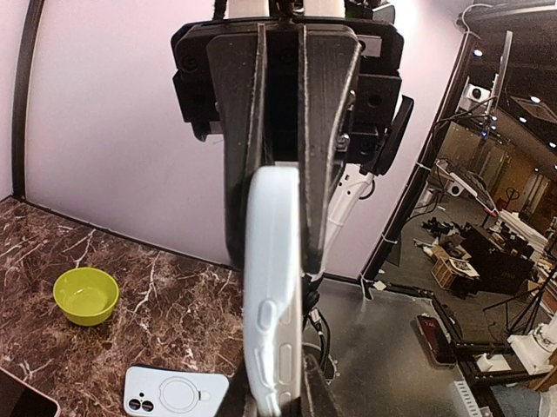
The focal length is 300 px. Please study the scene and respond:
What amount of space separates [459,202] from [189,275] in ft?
16.56

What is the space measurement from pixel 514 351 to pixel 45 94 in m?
1.48

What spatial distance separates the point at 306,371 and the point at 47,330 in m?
0.48

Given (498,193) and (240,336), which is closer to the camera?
(240,336)

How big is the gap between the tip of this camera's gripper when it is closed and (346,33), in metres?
0.12

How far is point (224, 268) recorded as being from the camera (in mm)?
673

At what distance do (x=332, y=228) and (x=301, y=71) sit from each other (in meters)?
0.37

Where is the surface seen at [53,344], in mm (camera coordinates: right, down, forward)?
(-334, 206, 340)

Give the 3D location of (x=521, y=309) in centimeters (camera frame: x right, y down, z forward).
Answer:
(301.6, 120.3, 257.7)

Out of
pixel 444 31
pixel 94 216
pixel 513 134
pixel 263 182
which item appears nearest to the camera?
pixel 263 182

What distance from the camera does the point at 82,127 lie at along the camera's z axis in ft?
1.98

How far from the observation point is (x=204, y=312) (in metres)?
0.53

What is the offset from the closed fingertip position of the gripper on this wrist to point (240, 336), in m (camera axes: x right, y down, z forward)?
(-0.058, 0.174, 0.412)

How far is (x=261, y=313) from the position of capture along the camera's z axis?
66 millimetres

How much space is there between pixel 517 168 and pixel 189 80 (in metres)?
5.18

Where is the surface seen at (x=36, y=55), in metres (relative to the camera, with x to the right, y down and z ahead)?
(-0.592, -0.391, 0.520)

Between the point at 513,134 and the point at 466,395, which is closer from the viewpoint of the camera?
the point at 466,395

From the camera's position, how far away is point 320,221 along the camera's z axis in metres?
0.07

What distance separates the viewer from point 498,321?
7.397 ft

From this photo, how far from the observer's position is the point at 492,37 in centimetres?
44.8

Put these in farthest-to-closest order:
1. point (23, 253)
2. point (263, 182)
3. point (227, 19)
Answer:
point (23, 253)
point (227, 19)
point (263, 182)

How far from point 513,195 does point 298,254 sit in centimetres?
518.3

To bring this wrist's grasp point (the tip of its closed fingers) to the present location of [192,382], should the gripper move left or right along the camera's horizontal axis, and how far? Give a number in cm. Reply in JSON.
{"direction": "left", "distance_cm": 11.5}

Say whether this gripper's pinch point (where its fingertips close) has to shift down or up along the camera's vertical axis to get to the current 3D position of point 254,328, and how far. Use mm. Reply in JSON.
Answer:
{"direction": "up", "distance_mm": 26}

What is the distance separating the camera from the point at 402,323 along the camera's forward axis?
26.19 inches

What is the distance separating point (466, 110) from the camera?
56.1cm

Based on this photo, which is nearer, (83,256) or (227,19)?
(227,19)
